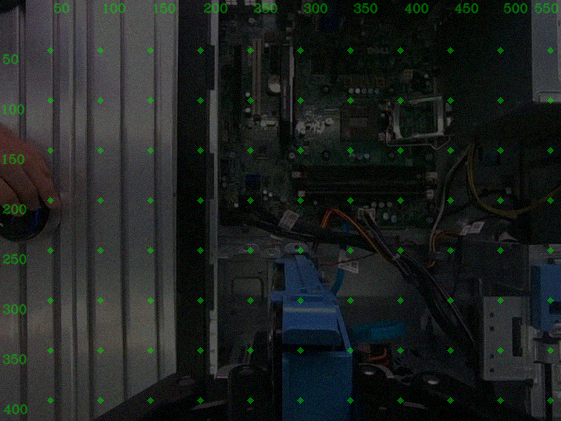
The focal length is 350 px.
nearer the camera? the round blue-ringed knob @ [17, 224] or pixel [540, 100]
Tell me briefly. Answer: Depth-wise, of the round blue-ringed knob @ [17, 224] and pixel [540, 100], the nearer is pixel [540, 100].
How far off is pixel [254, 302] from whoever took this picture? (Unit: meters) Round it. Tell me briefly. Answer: Relative to the camera, pixel [254, 302] sits at a depth of 0.40 metres.
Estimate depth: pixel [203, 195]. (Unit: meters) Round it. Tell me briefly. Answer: In camera coordinates, pixel [203, 195] has a depth of 0.23 metres.
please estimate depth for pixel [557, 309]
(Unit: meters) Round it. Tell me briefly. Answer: The camera sees pixel [557, 309] at a depth of 0.24 metres.
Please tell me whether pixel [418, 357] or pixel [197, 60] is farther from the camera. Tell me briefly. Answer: In this photo, of pixel [418, 357] and pixel [197, 60], the more distant one is pixel [418, 357].
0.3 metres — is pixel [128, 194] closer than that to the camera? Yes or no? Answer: No
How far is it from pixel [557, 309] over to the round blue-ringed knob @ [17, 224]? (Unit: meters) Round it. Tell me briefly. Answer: Measured in 3D, the distance from pixel [557, 309] to the round blue-ringed knob @ [17, 224] is 0.49 metres.
